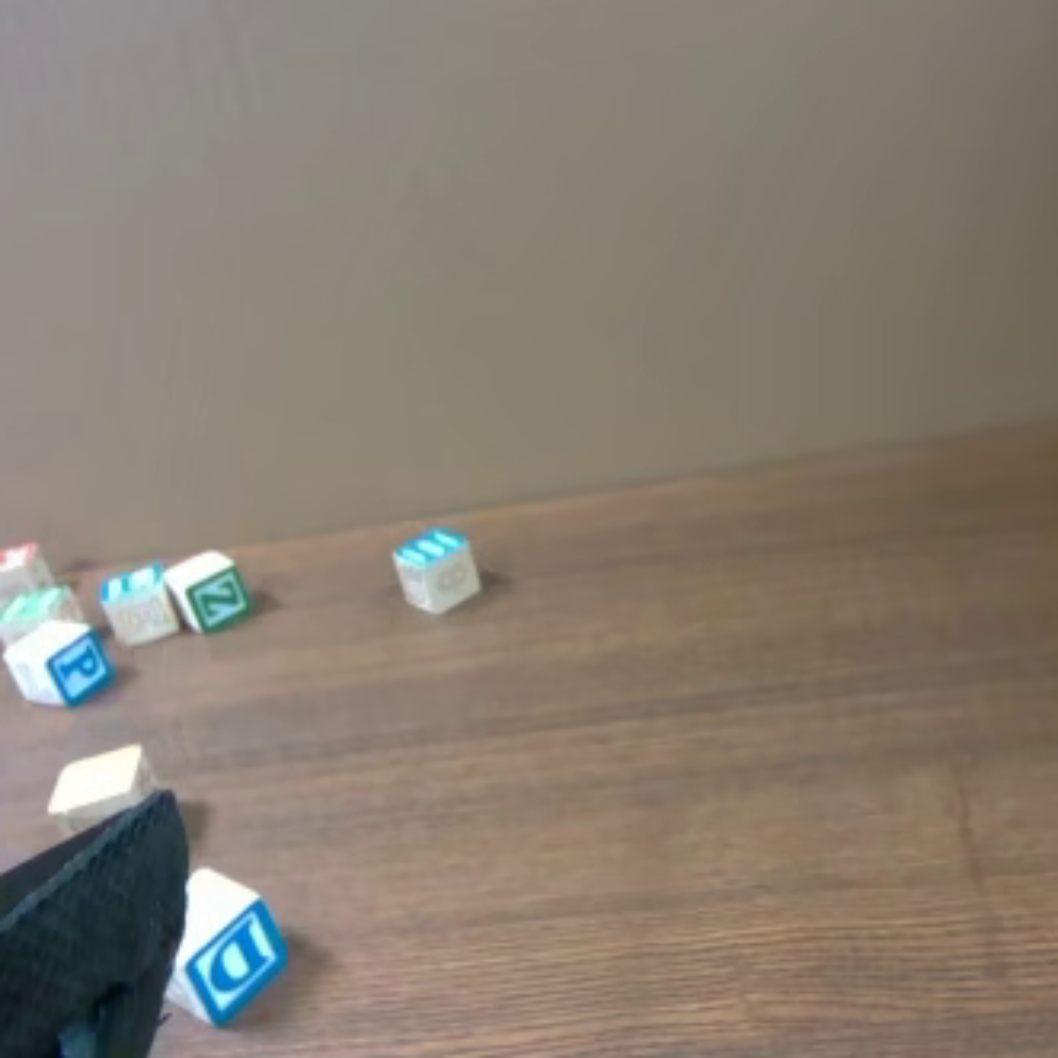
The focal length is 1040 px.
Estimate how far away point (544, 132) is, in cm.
55.4
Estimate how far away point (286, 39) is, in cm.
53.2
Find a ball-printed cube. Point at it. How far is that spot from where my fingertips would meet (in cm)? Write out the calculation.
Where the fingertips would meet: pixel (685, 859), depth ≈ 9.5 cm
Ball-printed cube: pixel (62, 669), depth ≈ 50.0 cm
Forward = object depth − fingertip depth = 50.0 − 9.5 = 40.5 cm
Right of the fingertips ≈ -30.3 cm
Down from the fingertips ≈ 5.8 cm
Total distance = √(forward² + right² + down²) = √(40.5² + (-30.3)² + 5.8²) = 50.9 cm
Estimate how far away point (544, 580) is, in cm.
54.2
